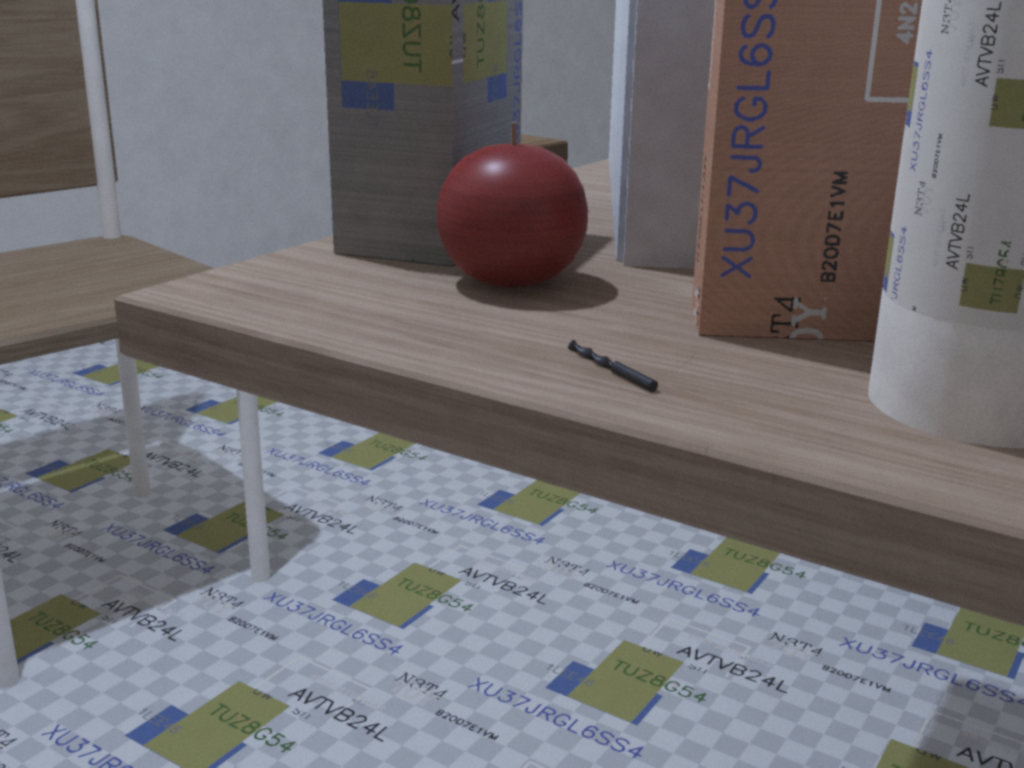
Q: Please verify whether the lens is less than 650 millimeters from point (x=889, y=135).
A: yes
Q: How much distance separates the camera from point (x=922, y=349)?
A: 371 millimeters
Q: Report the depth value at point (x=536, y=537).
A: 1826 millimeters
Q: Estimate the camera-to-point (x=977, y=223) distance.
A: 347 millimeters
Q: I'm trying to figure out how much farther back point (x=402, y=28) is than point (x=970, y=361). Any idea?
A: 171 millimeters
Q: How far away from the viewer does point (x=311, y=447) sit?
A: 2144 millimeters
